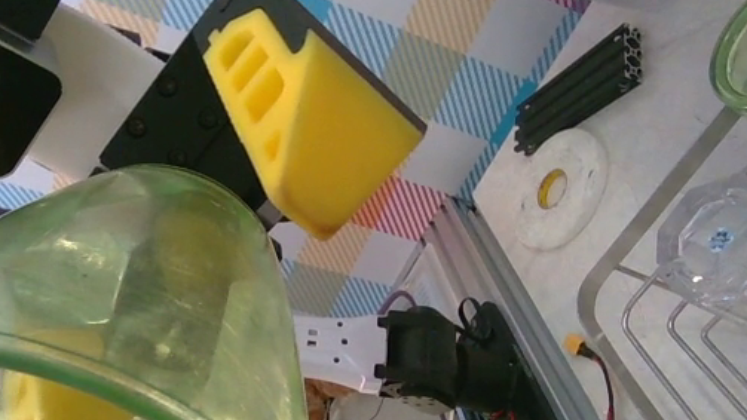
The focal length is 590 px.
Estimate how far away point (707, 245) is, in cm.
29.2
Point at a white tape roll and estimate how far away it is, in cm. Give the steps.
Pixel: (565, 184)
Opposite edges: (549, 249), (578, 129)
Apparent span = √((578 - 549)² + (249 - 129)²) = 123 px
Actual span ≈ 12.0 cm
Depth = focal length × actual span / apparent span = 590 × 12.0 / 123 = 57.6 cm
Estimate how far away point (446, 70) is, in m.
0.703
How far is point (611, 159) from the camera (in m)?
0.528
